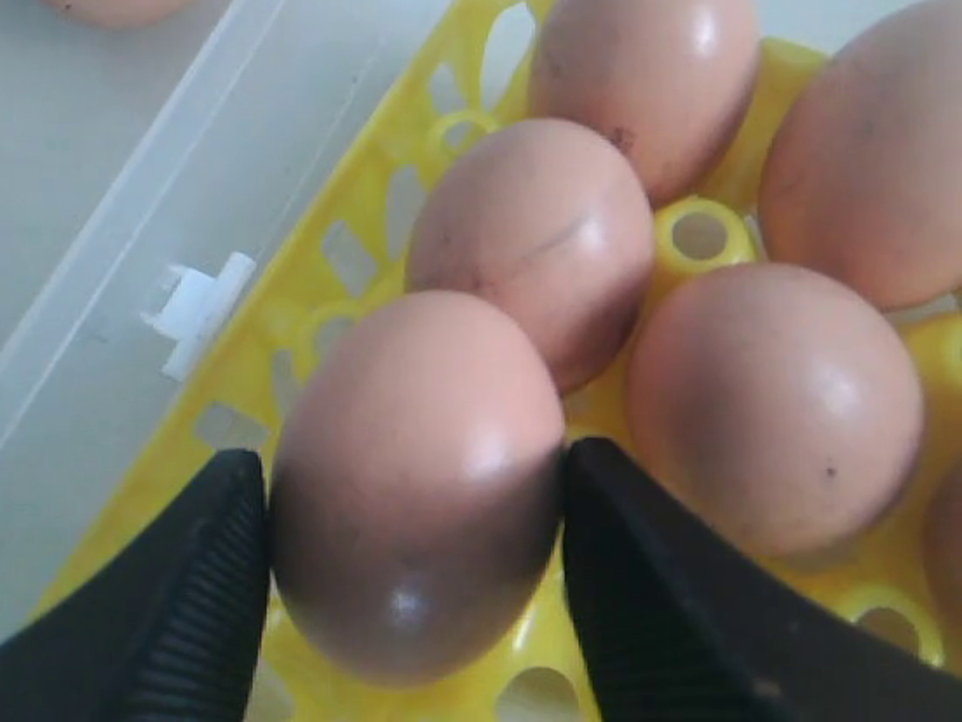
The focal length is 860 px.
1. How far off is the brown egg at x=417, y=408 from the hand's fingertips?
~2.1 centimeters
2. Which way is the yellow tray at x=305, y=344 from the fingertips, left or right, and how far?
1.9 centimeters to the left
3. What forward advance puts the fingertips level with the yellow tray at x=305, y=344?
~4.4 centimeters
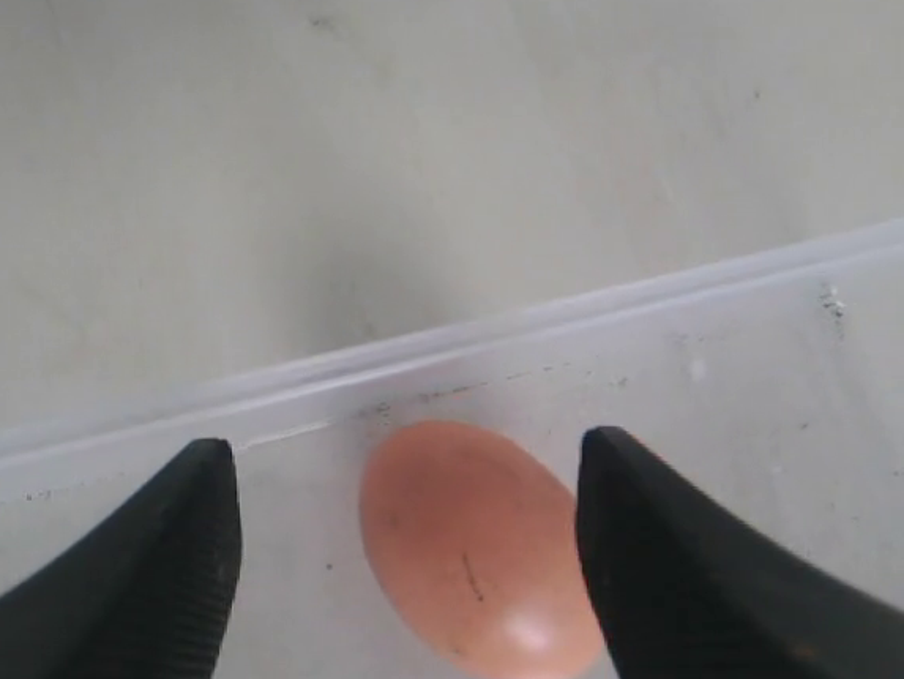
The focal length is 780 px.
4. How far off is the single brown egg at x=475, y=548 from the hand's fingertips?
~3.2 centimeters
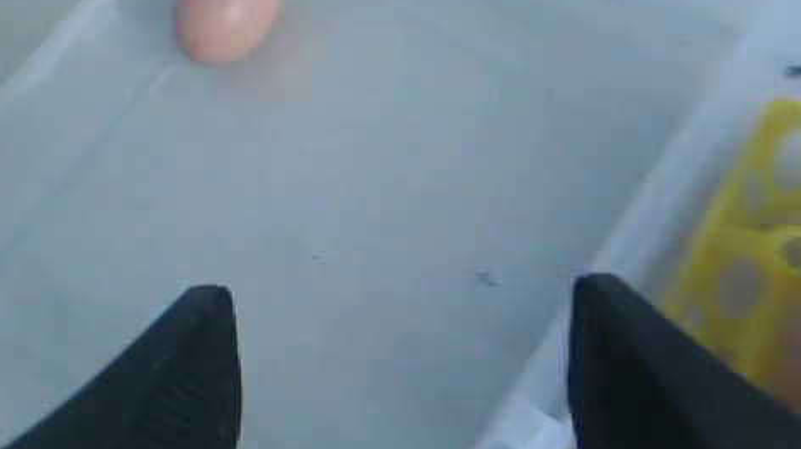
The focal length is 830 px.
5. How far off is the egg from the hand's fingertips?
~25.0 centimeters
